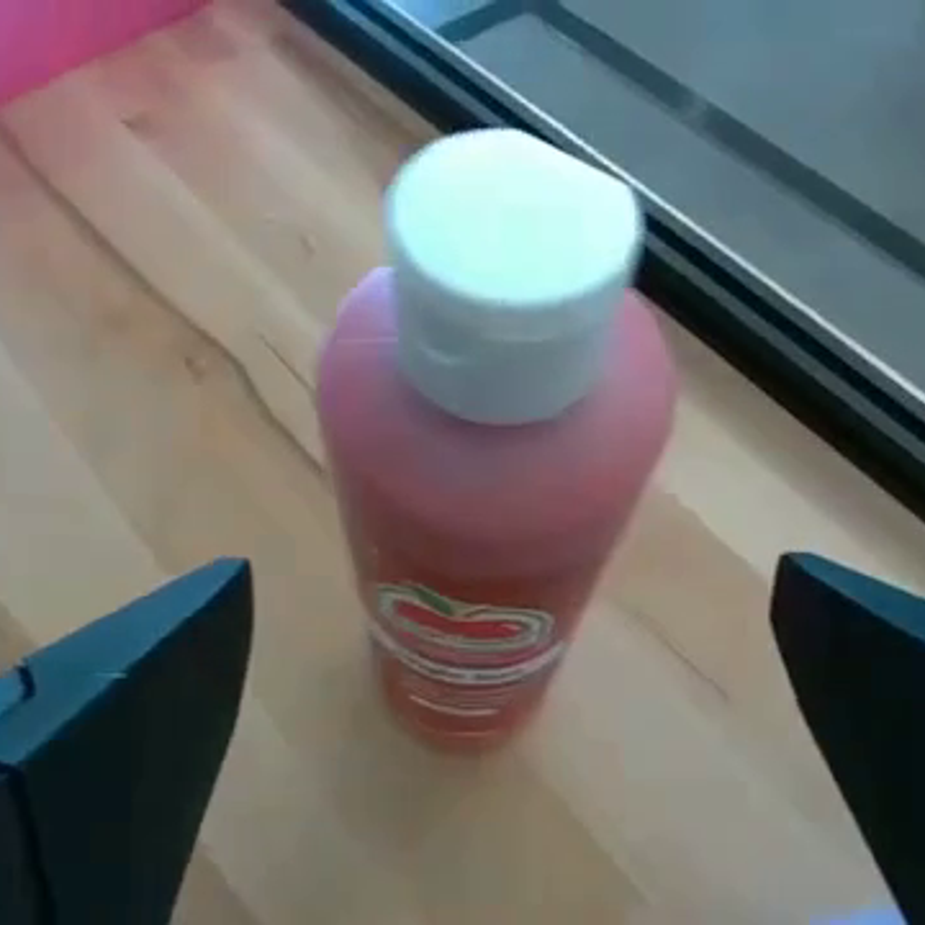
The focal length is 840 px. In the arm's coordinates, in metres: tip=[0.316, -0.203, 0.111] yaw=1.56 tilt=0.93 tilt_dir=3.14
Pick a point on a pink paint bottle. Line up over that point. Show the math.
Pink paint bottle: at (499, 440)
Spot straight below the gripper: (536, 596)
Gap right in the image ≈ -0.005 m
Gap up in the image ≈ 0.011 m
Image right, in the arm's axes = (cos(yaw), sin(yaw)) = (cos(1.56), sin(1.56)) = (0.011, 1.000)
Image up, in the arm's axes = (-sin(yaw), cos(yaw)) = (-1.000, 0.011)
Move = gap right · image right + gap up · image up = -0.005 · (0.011, 1.000) + 0.011 · (-1.000, 0.011) = (-0.011, -0.005) m
Target = tip + move = (0.316, -0.203) + (-0.011, -0.005) = (0.305, -0.208) m
Length of the move = √((-0.011)² + (-0.005)²) = 0.012 m
Lined up to begin with (within 0.02 m)? 0.012 < 0.02, so yes
